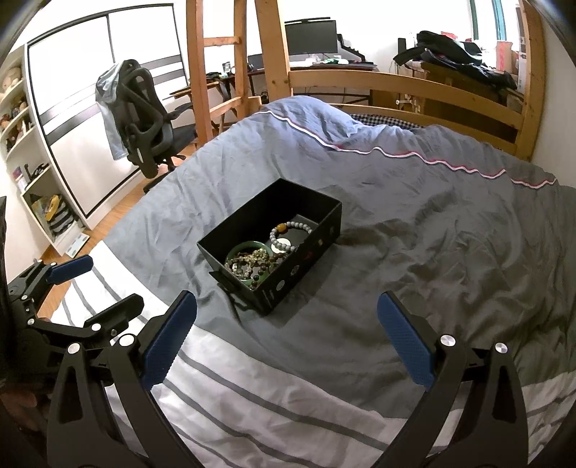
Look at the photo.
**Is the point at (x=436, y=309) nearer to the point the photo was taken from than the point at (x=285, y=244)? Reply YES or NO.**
YES

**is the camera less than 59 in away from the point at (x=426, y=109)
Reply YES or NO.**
YES

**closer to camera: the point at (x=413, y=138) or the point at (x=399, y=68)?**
For the point at (x=413, y=138) versus the point at (x=399, y=68), closer to the camera is the point at (x=413, y=138).

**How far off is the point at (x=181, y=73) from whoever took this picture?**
The distance between the lens and the point at (x=181, y=73) is 74.7 in.

